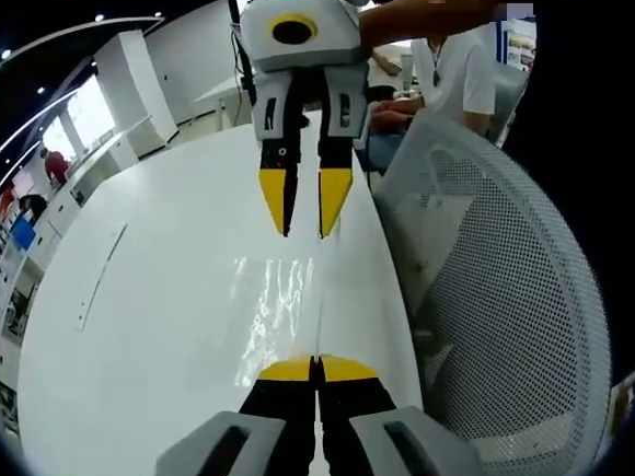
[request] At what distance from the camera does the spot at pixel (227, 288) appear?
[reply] around 289 mm
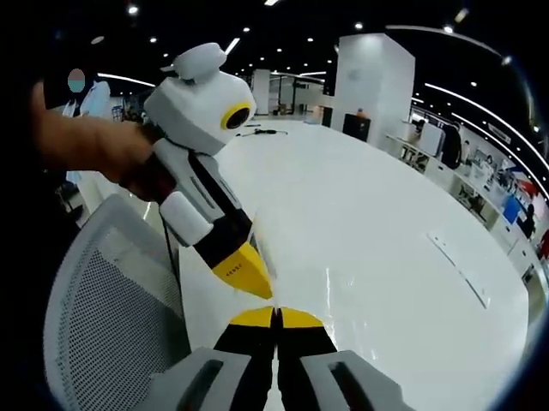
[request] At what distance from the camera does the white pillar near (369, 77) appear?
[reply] around 1635 mm
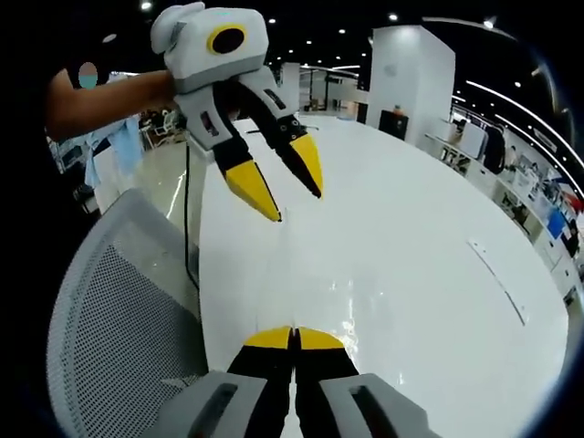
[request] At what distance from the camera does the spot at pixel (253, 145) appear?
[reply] around 772 mm
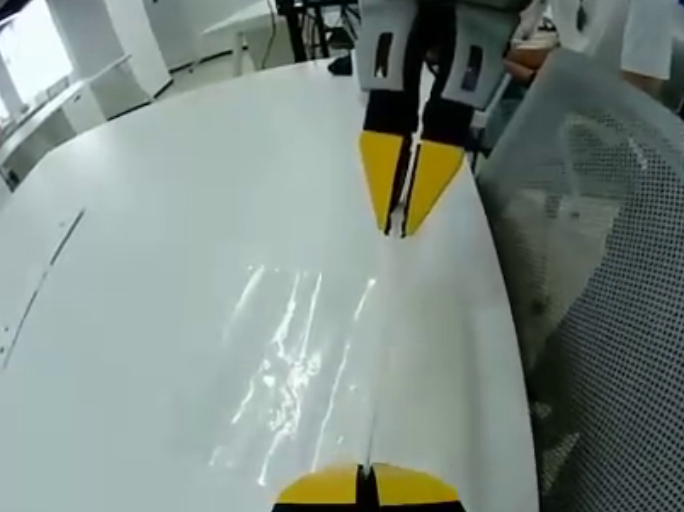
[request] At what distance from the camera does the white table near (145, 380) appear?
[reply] around 257 mm
